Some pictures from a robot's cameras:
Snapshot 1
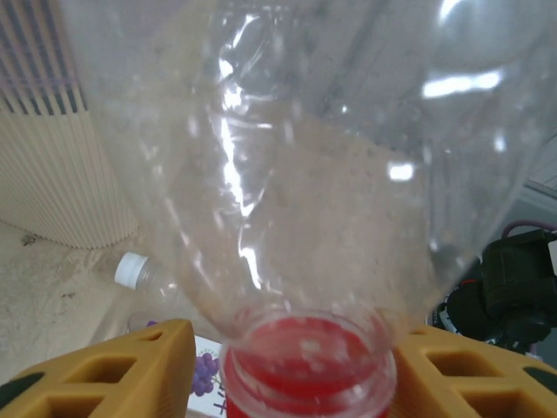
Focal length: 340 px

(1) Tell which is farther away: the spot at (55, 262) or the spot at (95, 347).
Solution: the spot at (55, 262)
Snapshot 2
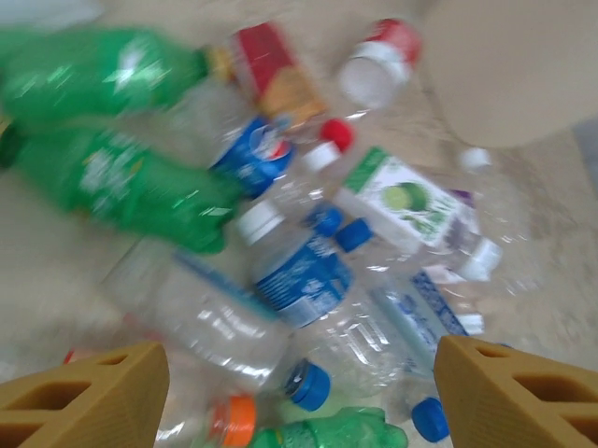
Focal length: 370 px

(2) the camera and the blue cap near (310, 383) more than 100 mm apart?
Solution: yes
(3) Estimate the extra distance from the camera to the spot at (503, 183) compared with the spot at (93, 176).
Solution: approximately 188 mm
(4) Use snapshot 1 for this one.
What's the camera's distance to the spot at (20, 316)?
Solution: approximately 297 mm
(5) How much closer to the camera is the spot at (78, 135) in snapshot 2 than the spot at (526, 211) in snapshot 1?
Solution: 351 mm
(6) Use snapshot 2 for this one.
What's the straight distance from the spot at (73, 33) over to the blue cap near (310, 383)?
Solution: approximately 281 mm
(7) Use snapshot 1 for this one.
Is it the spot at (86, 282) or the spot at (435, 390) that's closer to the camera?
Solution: the spot at (435, 390)
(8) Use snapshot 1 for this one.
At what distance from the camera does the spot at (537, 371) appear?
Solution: approximately 61 mm
